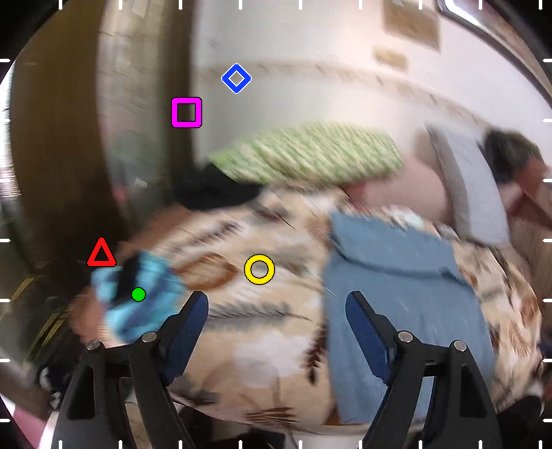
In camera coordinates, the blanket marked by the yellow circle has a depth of 18 inches.
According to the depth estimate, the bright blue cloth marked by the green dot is 11 inches from the camera.
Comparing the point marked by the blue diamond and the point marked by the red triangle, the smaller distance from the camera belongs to the point marked by the red triangle.
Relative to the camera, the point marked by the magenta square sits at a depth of 39 inches.
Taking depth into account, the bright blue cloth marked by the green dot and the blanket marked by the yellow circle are 10 inches apart.
